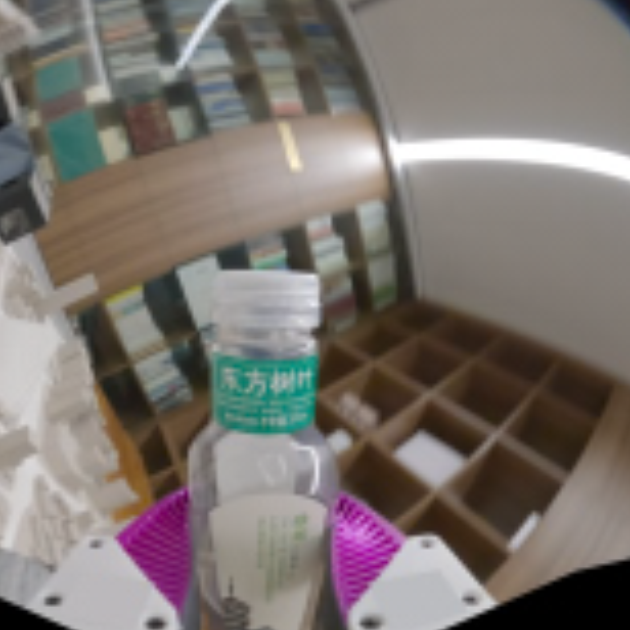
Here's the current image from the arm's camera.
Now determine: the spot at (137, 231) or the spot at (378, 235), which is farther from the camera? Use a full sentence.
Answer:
Depth comparison of the spot at (137, 231) and the spot at (378, 235): the farther is the spot at (378, 235).
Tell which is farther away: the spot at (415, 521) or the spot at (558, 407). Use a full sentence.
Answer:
Of the spot at (415, 521) and the spot at (558, 407), the one farther from the camera is the spot at (558, 407).
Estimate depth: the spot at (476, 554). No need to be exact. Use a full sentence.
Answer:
Measured from the camera, the spot at (476, 554) is 4 ft away.
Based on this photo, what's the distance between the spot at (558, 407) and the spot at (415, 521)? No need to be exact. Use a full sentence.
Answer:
The straight-line distance between the spot at (558, 407) and the spot at (415, 521) is 4 ft.
